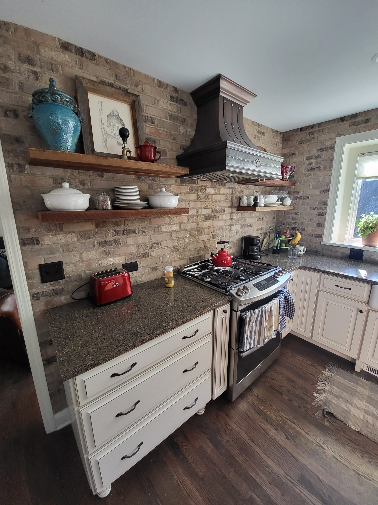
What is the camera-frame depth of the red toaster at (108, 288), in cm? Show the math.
Opposite edges: (89, 291), (130, 280)
Real span across the line of sight ≈ 27.9 cm
Span in the image = √((130 - 89)² + (291 - 280)²) = 42 px
Focal length ≈ 200 px
Depth = focal length × real span / span in the image = 200 × 27.9 / 42 = 132.9 cm
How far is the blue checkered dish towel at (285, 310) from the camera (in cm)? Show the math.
Opposite edges: (282, 288), (285, 329)
Real span across the line of sight ≈ 35.4 cm
Span in the image = √((285 - 282)² + (329 - 288)²) = 41 px
Depth = focal length × real span / span in the image = 200 × 35.4 / 41 = 172.7 cm
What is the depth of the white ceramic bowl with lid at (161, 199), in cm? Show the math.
Opposite edges: (147, 197), (178, 197)
Real span across the line of sight ≈ 22.4 cm
Span in the image = 178 - 147 = 31 px
Depth = focal length × real span / span in the image = 200 × 22.4 / 31 = 144.5 cm
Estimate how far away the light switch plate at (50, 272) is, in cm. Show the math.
Opposite edges: (39, 274), (63, 270)
Real span across the line of sight ≈ 15.1 cm
Span in the image = √((63 - 39)² + (274 - 270)²) = 24 px
Depth = focal length × real span / span in the image = 200 × 15.1 / 24 = 125.8 cm
